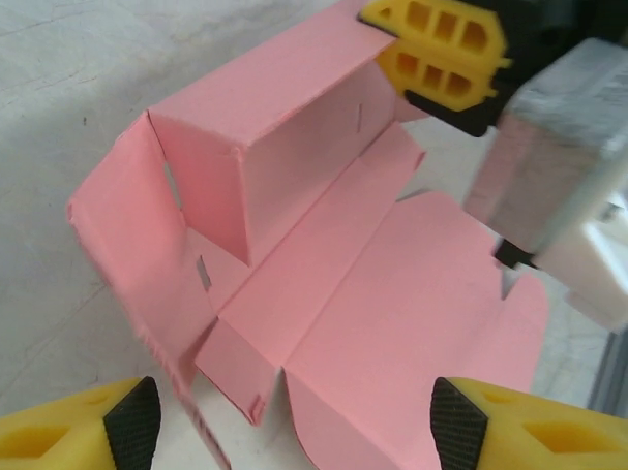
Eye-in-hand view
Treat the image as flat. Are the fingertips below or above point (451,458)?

above

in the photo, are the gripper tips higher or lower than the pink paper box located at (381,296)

lower

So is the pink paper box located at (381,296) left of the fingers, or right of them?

right

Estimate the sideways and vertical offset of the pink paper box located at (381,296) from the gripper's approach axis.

0.053 m to the right / 0.059 m down

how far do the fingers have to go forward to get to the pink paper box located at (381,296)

0.134 m

